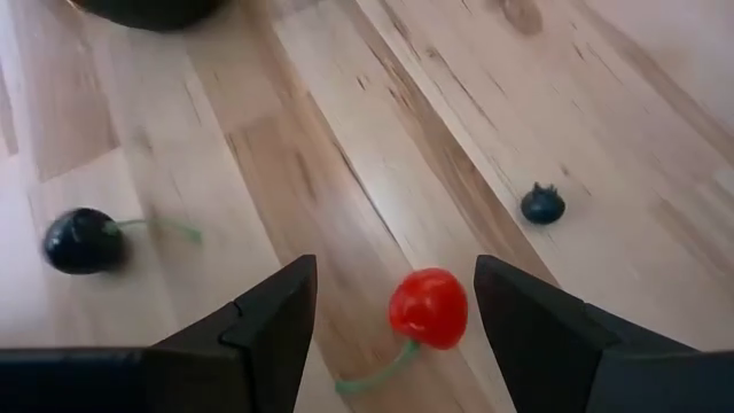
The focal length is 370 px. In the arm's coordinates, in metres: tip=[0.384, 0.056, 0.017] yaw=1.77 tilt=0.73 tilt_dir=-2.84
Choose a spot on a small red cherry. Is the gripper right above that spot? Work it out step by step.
Small red cherry: at (427, 309)
Going straight down, the gripper lands at: (404, 282)
Error right in the picture ≈ 0.007 m
Error up in the picture ≈ -0.009 m
Picture right, in the arm's axes = (cos(yaw), sin(yaw)) = (cos(1.77), sin(1.77)) = (-0.198, 0.980)
Picture up, in the arm's axes = (-sin(yaw), cos(yaw)) = (-0.980, -0.198)
Move = error right * picture right + error up * picture up = 0.007 * (-0.198, 0.980) + (-0.009) * (-0.980, -0.198) = (0.007, 0.009) m
Target = tip + move = (0.384, 0.056) + (0.007, 0.009) = (0.391, 0.065) m
Distance to move = sqrt(0.007^2 + 0.009^2) = 0.011 m
Lined up (within 0.02 m)? 0.011 < 0.02, so yes
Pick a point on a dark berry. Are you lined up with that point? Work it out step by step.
Dark berry: at (541, 204)
Going straight down, the gripper lands at: (404, 282)
Error right in the picture ≈ 0.052 m
Error up in the picture ≈ 0.029 m
Picture right, in the arm's axes = (cos(yaw), sin(yaw)) = (cos(1.77), sin(1.77)) = (-0.198, 0.980)
Picture up, in the arm's axes = (-sin(yaw), cos(yaw)) = (-0.980, -0.198)
Move = error right * picture right + error up * picture up = 0.052 * (-0.198, 0.980) + 0.029 * (-0.980, -0.198) = (-0.039, 0.045) m
Target = tip + move = (0.384, 0.056) + (-0.039, 0.045) = (0.345, 0.101) m
Distance to move = sqrt((-0.039)^2 + 0.045^2) = 0.060 m
Lined up (within 0.02 m)? 0.060 >= 0.02, so no
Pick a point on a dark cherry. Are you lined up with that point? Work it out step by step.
Dark cherry: at (80, 242)
Going straight down, the gripper lands at: (404, 282)
Error right in the picture ≈ -0.117 m
Error up in the picture ≈ 0.016 m
Picture right, in the arm's axes = (cos(yaw), sin(yaw)) = (cos(1.77), sin(1.77)) = (-0.198, 0.980)
Picture up, in the arm's axes = (-sin(yaw), cos(yaw)) = (-0.980, -0.198)
Move = error right * picture right + error up * picture up = -0.117 * (-0.198, 0.980) + 0.016 * (-0.980, -0.198) = (0.007, -0.118) m
Target = tip + move = (0.384, 0.056) + (0.007, -0.118) = (0.391, -0.062) m
Distance to move = sqrt(0.007^2 + (-0.118)^2) = 0.118 m
Lined up (within 0.02 m)? 0.118 >= 0.02, so no
